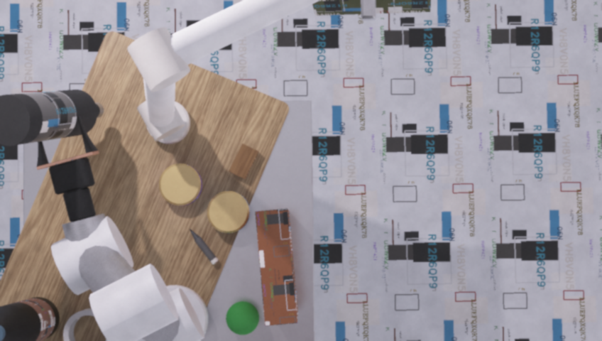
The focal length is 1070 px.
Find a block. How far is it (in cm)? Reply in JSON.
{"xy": [243, 161], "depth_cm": 217.7}
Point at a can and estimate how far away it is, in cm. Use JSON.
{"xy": [180, 185], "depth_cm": 215.9}
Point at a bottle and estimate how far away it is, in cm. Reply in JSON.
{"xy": [45, 116], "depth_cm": 187.2}
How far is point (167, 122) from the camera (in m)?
2.01
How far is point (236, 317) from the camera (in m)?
2.12
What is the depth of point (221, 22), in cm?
158.8
